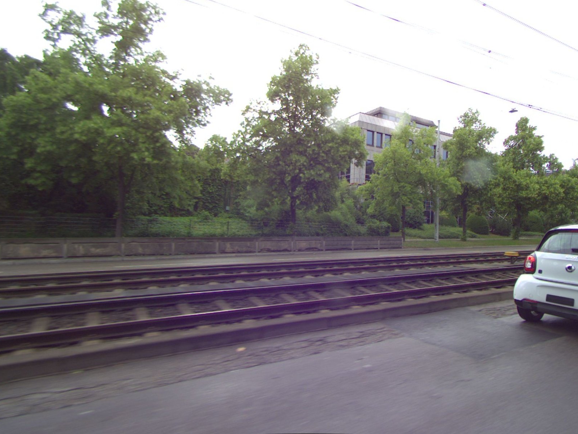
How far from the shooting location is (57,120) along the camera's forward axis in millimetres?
16433

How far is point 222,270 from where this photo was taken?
1022 cm

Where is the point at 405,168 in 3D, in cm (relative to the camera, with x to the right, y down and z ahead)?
(1012, -403, 3018)

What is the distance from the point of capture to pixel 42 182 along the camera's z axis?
54.0ft

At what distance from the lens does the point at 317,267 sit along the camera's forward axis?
10.0 metres

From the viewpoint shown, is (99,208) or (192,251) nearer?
(192,251)

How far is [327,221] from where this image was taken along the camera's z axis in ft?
93.9

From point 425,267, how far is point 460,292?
4.48 m

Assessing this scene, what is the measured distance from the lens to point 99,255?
15.8 metres

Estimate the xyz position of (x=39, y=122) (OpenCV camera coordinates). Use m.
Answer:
(-10.74, -3.94, 16.12)

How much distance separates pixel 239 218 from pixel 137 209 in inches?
288

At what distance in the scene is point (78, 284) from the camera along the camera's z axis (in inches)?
293

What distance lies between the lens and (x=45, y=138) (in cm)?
1590

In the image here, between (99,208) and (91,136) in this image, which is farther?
(99,208)

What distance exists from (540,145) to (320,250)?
1106 inches

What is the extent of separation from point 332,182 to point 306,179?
5.47 meters

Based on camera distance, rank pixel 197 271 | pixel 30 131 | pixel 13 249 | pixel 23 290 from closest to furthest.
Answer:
pixel 23 290 < pixel 197 271 < pixel 13 249 < pixel 30 131

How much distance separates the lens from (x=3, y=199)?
76.9ft

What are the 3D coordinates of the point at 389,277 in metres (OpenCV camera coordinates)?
(2.49, 1.44, 8.65)

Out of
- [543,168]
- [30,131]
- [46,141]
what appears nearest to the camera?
[46,141]

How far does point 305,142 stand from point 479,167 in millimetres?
16789

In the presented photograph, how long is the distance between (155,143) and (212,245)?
18.0ft
